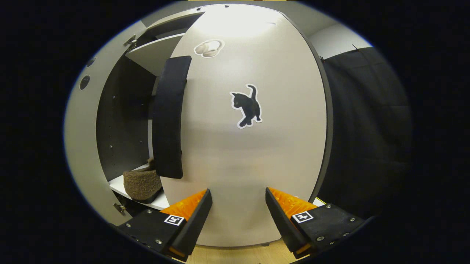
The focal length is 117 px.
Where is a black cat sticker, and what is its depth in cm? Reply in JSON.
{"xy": [247, 107], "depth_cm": 14.2}
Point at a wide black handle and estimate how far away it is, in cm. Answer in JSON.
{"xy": [168, 117], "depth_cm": 10.0}
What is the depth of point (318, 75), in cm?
14.8
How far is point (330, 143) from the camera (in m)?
0.16
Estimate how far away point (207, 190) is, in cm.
14.3
